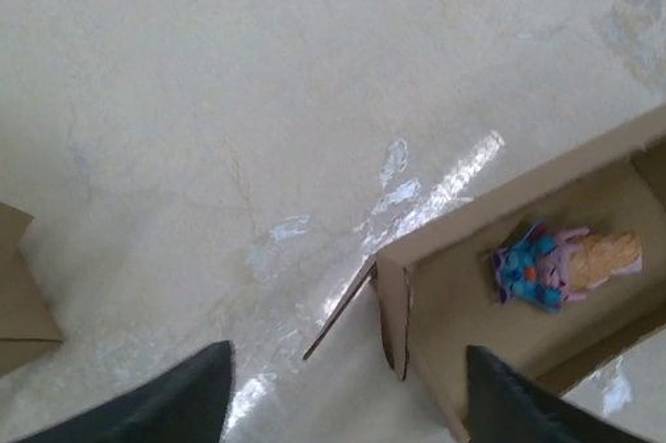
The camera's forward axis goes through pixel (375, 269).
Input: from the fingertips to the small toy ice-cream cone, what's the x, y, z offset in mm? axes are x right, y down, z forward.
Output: (125, -30, 116)
